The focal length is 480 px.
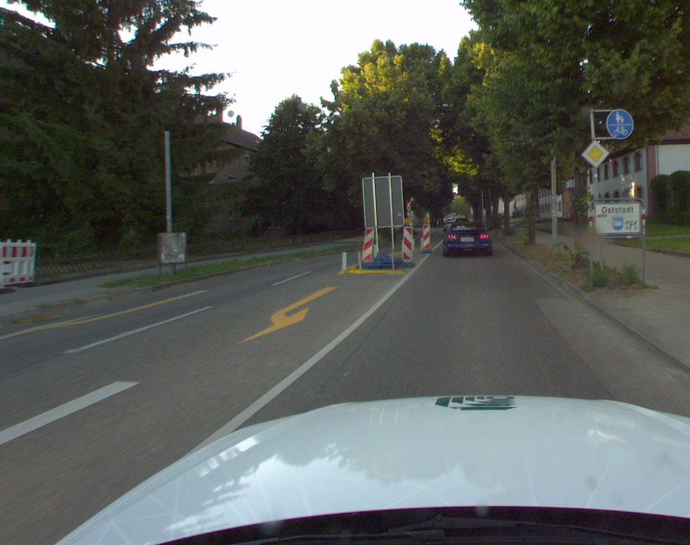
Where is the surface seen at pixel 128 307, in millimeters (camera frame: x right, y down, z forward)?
(-3808, 570, 10513)

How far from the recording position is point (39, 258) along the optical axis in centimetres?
1552

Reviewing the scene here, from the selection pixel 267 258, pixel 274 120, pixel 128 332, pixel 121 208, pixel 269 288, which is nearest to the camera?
pixel 128 332

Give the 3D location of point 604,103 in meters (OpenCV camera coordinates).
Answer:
(5.48, -3.51, 9.01)

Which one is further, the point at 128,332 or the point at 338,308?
the point at 338,308

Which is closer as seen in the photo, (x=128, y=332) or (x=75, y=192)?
(x=128, y=332)

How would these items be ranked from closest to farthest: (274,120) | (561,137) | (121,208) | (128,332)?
1. (128,332)
2. (561,137)
3. (121,208)
4. (274,120)

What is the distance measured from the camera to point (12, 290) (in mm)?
13346

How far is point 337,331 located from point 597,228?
5248 mm

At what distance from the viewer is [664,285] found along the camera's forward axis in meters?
8.04

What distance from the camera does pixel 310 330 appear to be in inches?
278

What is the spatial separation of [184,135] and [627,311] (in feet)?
75.5

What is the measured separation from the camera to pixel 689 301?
6.56 metres

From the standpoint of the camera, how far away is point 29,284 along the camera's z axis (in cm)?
1474

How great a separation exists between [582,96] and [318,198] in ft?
112

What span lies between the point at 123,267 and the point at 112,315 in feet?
30.4

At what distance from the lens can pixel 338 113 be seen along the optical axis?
31.5 metres

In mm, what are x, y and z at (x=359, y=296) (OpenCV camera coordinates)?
(386, 448, 9929)

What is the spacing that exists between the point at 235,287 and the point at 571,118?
847cm

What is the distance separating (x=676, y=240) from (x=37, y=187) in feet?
80.9

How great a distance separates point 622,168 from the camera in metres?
40.2

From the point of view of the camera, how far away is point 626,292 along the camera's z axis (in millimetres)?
7927

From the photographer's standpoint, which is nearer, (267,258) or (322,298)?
(322,298)
